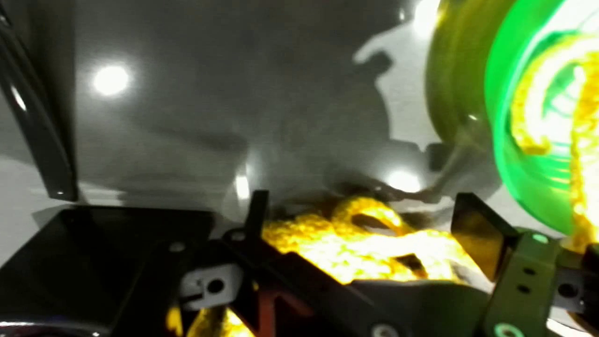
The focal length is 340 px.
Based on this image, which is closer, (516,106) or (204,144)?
(516,106)

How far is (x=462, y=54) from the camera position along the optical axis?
0.148 m

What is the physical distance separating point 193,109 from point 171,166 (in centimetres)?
4.0

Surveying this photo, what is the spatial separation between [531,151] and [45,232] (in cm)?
24.8

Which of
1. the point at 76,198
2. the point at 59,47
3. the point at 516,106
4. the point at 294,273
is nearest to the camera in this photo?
the point at 294,273

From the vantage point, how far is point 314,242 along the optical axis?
181 millimetres

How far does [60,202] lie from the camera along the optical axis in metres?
0.213

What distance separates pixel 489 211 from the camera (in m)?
0.137

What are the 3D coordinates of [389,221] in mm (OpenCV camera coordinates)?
(47, 27, 181)

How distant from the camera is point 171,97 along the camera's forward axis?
0.555 feet

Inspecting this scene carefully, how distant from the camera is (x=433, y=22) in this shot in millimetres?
142

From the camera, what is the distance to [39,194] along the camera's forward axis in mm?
210

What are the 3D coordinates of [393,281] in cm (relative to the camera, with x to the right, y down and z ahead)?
(2.7, 3.2, 9.8)

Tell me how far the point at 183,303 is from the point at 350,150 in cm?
10.9

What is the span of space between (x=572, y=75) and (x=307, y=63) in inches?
4.17

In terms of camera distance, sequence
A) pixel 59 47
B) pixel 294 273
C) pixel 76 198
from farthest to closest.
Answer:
pixel 76 198 → pixel 59 47 → pixel 294 273

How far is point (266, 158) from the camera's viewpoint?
0.185 metres

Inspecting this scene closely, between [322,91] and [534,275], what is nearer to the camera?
[534,275]

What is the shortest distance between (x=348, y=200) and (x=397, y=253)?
3.8 centimetres

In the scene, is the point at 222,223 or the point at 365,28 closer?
the point at 365,28

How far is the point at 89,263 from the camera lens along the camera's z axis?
0.171 m

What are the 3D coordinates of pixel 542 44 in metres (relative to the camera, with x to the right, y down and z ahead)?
(0.092, -0.048, 0.131)

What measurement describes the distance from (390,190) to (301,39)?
0.309ft
